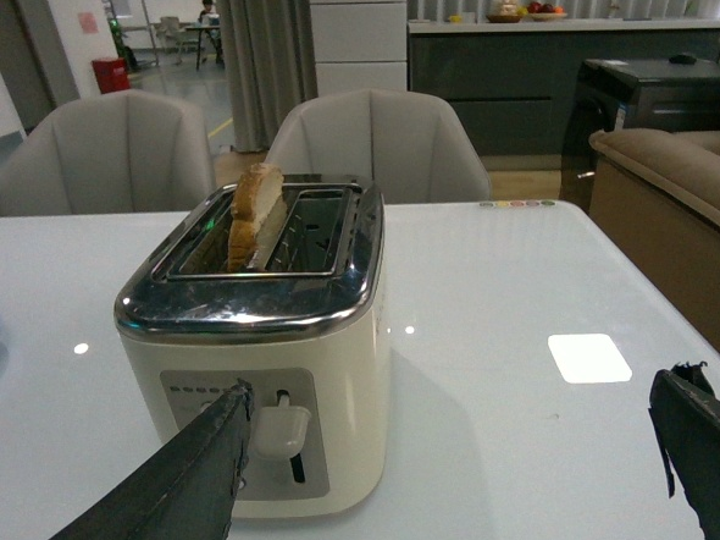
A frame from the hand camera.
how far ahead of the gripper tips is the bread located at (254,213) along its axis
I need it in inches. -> 9.2 in
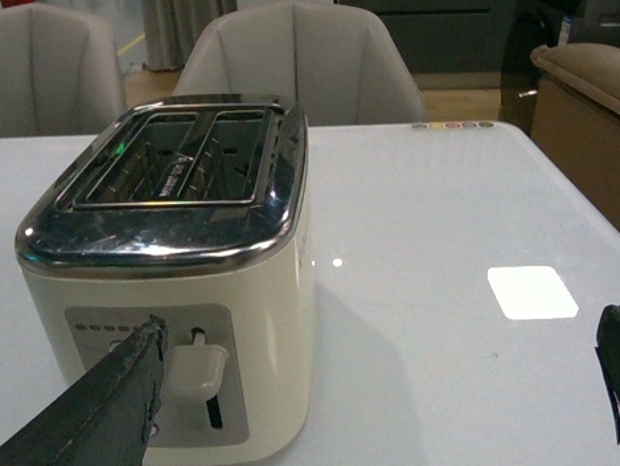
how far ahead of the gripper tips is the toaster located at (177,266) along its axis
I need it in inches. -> 4.8 in
